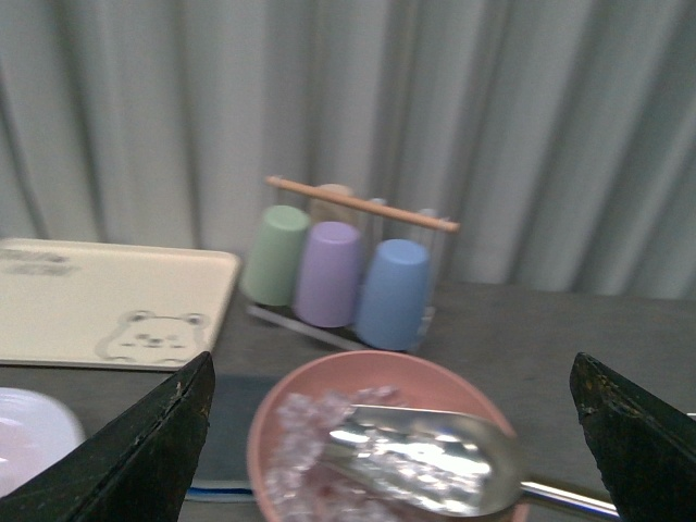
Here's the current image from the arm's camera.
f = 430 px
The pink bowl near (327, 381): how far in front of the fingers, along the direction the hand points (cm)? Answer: 21.1 centimeters.
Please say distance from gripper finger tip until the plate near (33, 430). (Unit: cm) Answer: 42.5 centimeters.
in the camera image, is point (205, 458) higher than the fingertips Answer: No.
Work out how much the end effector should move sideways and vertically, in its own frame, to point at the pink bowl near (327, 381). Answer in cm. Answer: 2.7 centimeters left, 21.6 centimeters down.
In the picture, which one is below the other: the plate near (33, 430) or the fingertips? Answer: The plate near (33, 430).
